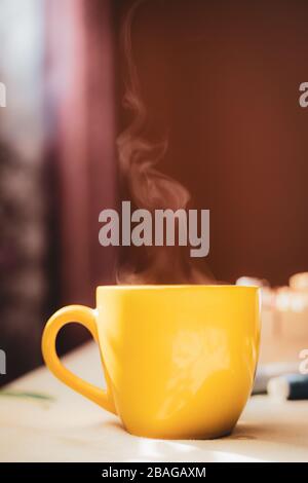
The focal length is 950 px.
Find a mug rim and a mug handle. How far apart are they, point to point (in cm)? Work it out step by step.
Mug rim: at (177, 286), depth ≈ 53.8 cm
Mug handle: at (55, 362), depth ≈ 54.9 cm
Offset across the image ≈ 8.3 cm
Depth offset = 54.9 - 53.8 = 1.1 cm
Straight-line distance = sqrt(offset across the image^2 + depth offset^2) = sqrt(8.3^2 + 1.1^2) = 8.4 cm
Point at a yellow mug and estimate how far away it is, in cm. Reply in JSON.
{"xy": [167, 357], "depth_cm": 51.2}
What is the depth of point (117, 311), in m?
0.53
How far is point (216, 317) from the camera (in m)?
0.52
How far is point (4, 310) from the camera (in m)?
0.75
